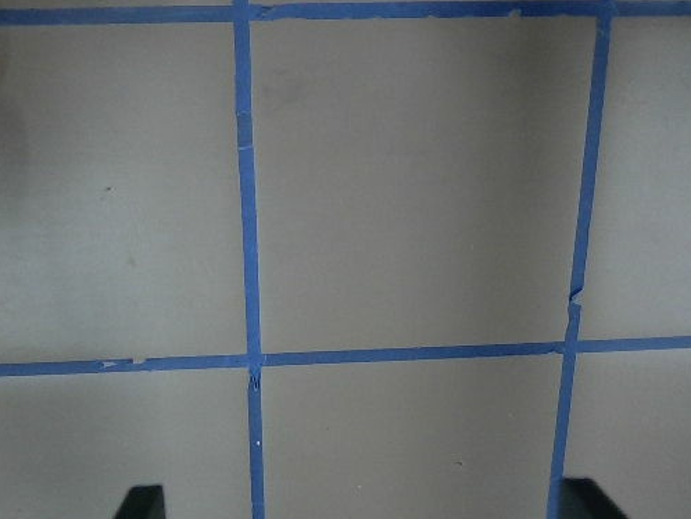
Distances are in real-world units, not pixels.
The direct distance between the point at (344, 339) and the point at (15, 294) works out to 23.5 centimetres.
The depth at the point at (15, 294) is 43.8 centimetres.
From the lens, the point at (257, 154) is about 43.0 centimetres away.
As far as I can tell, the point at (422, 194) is 45.0 centimetres from the camera.
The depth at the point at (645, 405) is 51.6 centimetres.
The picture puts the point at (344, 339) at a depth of 47.4 centimetres.
